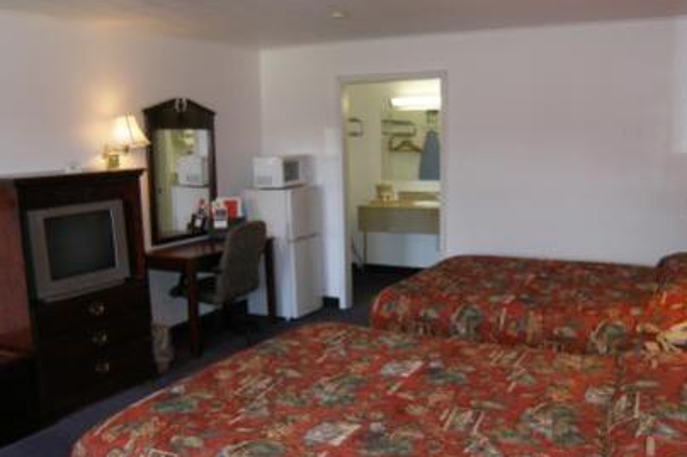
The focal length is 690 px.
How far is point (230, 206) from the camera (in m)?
5.506
